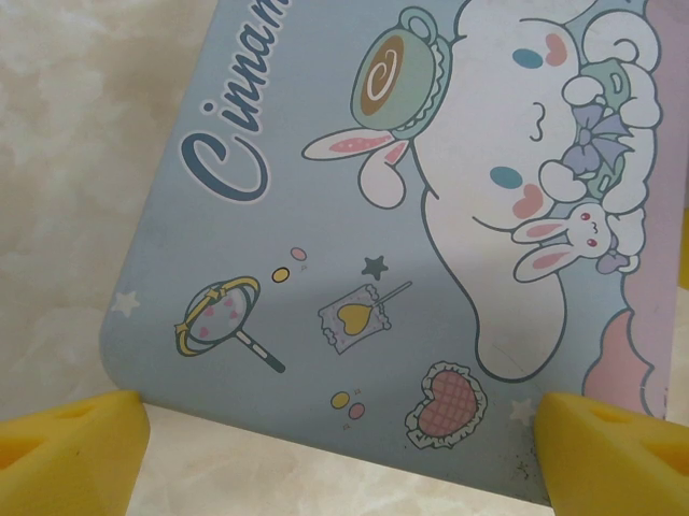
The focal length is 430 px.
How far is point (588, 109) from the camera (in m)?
0.10
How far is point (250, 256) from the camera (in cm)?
9.5
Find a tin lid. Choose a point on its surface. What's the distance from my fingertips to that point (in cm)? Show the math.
Where the fingertips would meet: at (341, 415), depth: about 9.4 cm
Tin lid: at (312, 204), depth: about 9.8 cm
Ahead = object depth - fingertip depth = 9.8 - 9.4 = 0.4 cm
Right of the fingertips: about -0.6 cm
Down from the fingertips: about -4.7 cm
Straight-line distance = sqrt(ahead^2 + right^2 + down^2) = sqrt(0.4^2 + (-0.6)^2 + (-4.7)^2) = 4.8 cm
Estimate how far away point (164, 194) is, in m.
0.10
